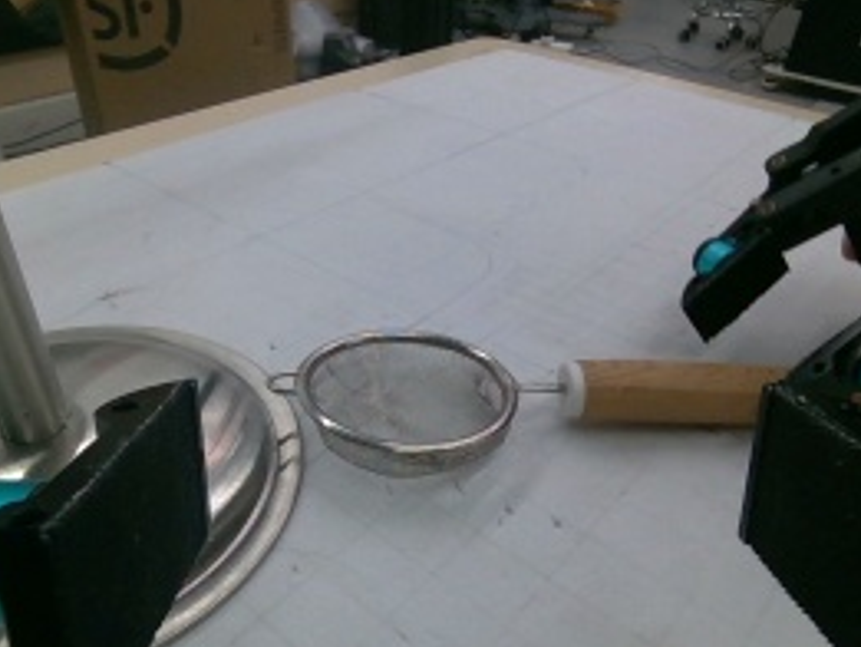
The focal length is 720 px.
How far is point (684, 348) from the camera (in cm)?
28.1
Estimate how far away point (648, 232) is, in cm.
36.0
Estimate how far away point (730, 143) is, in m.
0.470
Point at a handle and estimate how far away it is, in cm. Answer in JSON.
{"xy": [631, 394], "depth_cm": 23.1}
